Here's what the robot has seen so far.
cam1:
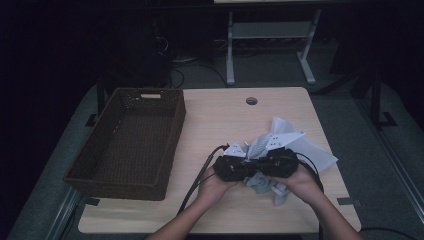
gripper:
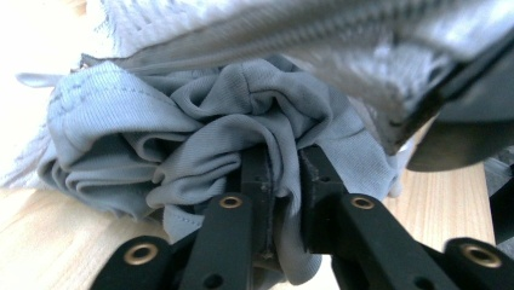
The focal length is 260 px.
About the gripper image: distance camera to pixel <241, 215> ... 6.4 cm
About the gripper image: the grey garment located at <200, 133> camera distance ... 9.0 cm
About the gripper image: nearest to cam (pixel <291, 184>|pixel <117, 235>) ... Pixel <291, 184>
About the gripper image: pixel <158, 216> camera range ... 12.7 cm
